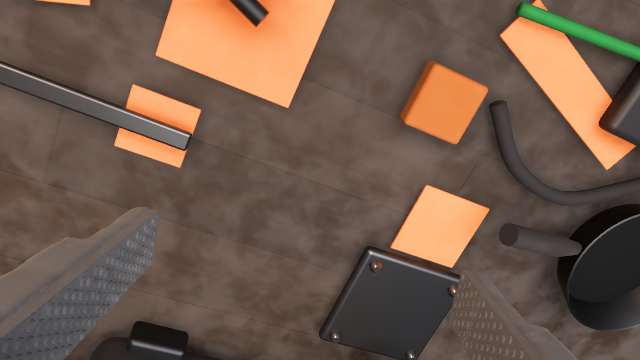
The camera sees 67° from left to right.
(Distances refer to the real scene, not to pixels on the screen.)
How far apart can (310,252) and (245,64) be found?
207mm

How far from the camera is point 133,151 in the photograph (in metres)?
0.431

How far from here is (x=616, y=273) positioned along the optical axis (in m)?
0.572

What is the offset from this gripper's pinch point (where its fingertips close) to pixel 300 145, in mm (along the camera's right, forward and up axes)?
(-13, 251, 69)

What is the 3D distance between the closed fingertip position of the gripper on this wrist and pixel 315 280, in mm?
329

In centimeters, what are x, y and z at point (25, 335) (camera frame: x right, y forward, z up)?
(-6.7, 10.9, -3.5)

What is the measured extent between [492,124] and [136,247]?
38.8cm

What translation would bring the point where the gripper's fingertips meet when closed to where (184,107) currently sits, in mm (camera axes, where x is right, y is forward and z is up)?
(-113, 216, 100)

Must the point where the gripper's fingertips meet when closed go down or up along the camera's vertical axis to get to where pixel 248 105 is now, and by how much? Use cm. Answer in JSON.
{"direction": "up", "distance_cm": 10.4}

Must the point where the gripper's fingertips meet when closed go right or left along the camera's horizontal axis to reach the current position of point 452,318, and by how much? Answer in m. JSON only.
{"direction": "right", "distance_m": 0.062}

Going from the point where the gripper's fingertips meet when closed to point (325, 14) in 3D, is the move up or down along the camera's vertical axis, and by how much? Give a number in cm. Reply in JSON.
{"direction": "up", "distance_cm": 17.5}

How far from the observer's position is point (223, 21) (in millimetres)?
395

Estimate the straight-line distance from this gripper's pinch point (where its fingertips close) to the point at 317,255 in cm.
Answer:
31.0

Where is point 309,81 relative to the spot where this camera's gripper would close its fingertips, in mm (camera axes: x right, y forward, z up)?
(-4, 226, 125)

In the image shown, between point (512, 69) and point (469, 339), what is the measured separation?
33.7 centimetres

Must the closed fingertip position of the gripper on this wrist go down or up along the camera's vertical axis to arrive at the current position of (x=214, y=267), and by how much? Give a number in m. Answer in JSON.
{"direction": "down", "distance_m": 0.054}

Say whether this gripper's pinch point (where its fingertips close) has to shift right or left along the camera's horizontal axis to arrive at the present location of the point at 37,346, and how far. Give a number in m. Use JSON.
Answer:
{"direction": "left", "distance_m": 0.062}

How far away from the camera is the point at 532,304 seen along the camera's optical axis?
1.913ft

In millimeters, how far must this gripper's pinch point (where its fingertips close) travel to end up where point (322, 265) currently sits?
318

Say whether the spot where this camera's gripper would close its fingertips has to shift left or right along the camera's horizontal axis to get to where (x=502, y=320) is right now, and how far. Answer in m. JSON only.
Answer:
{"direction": "right", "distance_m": 0.066}
